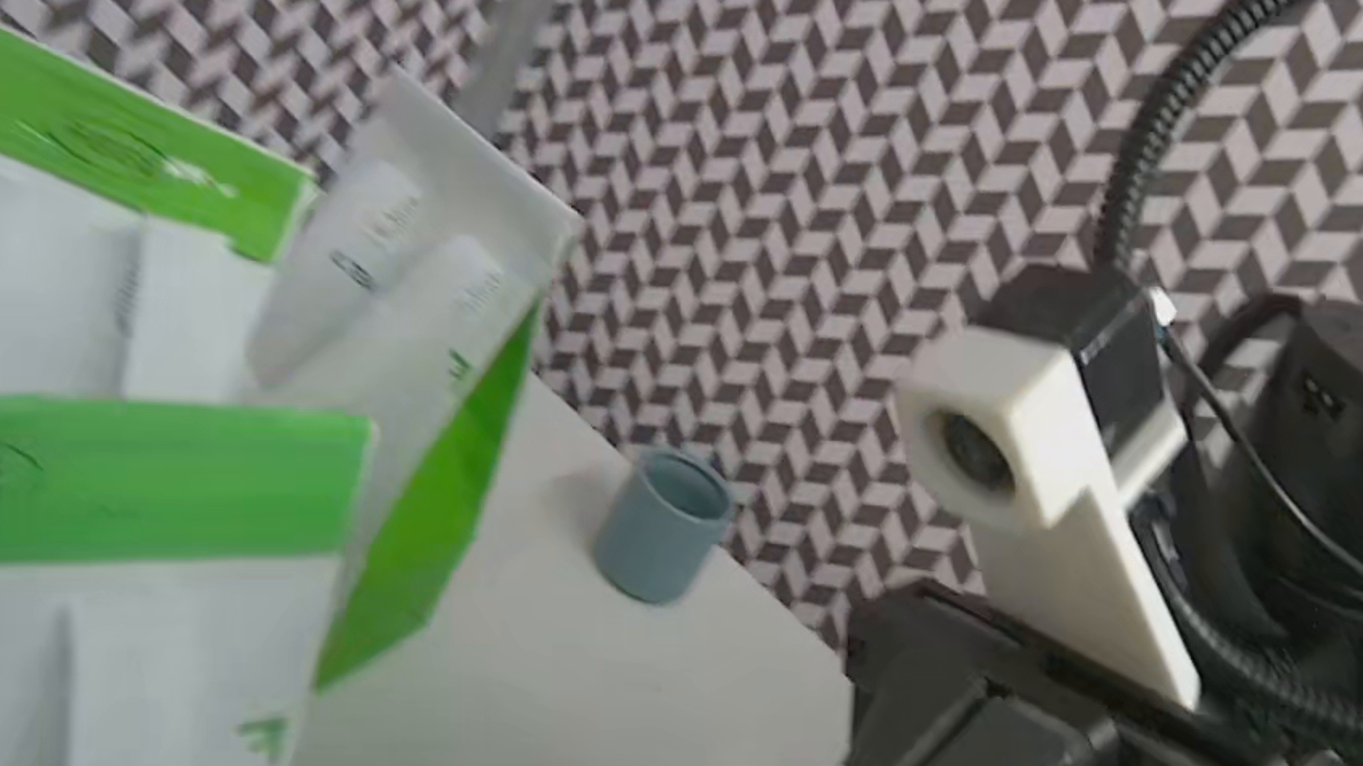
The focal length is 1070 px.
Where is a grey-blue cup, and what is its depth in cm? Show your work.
Pixel: (660, 533)
Endpoints: (627, 594), (702, 457)
Size in the image = sqrt((702 - 627)^2 + (594 - 457)^2) = 156 px
Physical size ≈ 9.8 cm
Depth = focal length * physical size / size in the image = 1070 * 9.8 / 156 = 67.2 cm
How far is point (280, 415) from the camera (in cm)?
26.0
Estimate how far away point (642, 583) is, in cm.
69.7
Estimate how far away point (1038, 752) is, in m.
0.203
